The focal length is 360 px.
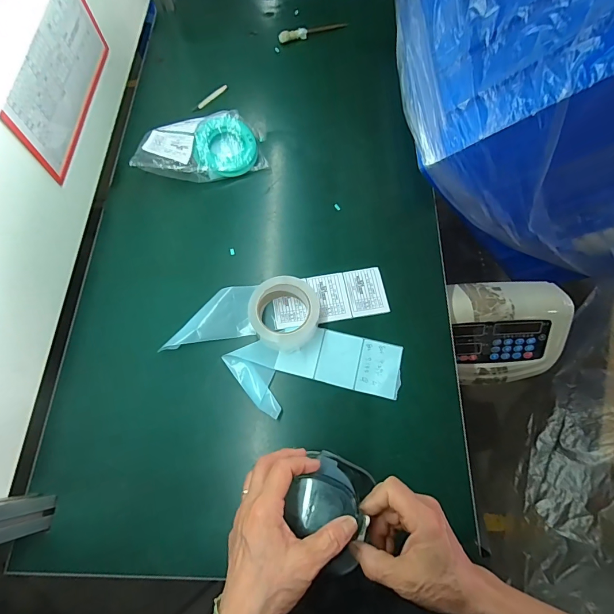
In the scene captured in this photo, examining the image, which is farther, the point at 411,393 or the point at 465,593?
the point at 411,393

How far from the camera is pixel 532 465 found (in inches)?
25.82

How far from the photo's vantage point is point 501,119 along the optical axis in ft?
1.71

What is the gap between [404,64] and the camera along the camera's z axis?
0.66 meters

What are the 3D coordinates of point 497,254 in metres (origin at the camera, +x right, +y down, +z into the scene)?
(0.445, -0.122, 0.849)

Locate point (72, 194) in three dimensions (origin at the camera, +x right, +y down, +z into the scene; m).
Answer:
(-0.362, -0.173, 0.560)

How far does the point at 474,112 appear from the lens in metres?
0.55

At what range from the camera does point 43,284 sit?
511mm

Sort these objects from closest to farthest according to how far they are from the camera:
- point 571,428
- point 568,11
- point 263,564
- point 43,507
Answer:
point 263,564, point 43,507, point 568,11, point 571,428

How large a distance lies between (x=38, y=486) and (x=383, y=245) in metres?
0.62

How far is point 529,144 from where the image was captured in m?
0.54

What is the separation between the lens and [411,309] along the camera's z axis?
58.3 centimetres

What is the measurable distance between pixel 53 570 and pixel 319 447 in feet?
1.16

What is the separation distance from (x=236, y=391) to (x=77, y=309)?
28.8cm

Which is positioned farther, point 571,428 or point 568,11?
point 571,428

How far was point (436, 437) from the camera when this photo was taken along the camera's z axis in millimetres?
510

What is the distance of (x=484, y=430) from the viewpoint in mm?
1200

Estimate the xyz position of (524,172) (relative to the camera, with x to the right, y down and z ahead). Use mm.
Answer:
(345, -214, 576)

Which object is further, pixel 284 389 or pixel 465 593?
pixel 284 389

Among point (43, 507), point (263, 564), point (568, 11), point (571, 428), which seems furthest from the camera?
point (571, 428)

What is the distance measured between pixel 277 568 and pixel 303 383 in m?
0.28

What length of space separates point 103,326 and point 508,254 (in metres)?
0.84

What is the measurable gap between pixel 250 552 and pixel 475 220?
63.8 cm
